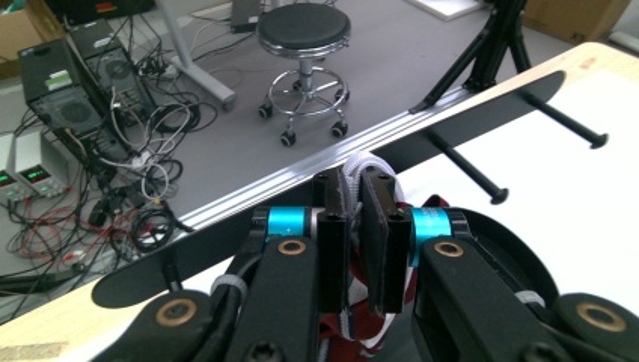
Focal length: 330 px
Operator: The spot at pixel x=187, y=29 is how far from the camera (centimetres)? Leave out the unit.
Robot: 206.4
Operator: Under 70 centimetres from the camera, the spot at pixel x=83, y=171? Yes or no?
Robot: no
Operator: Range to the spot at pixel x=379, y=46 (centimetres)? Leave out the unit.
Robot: 184.4
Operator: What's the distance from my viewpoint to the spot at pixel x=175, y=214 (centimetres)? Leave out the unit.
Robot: 118.8
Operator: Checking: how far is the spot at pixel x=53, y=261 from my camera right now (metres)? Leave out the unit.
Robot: 1.114
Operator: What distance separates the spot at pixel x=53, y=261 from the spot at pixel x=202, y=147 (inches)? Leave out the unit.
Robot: 25.8
